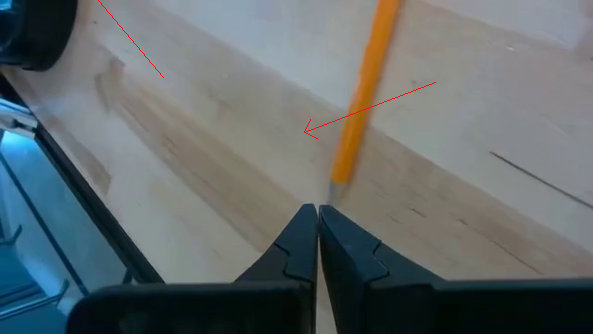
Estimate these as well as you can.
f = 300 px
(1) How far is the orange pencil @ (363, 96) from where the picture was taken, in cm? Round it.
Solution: 12cm.
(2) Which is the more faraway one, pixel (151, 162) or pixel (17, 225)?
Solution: Pixel (17, 225).
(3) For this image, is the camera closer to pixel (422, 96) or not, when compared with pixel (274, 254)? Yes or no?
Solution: No.
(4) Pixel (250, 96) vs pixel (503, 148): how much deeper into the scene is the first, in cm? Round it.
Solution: 5cm.
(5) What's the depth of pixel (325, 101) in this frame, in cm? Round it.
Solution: 13cm.
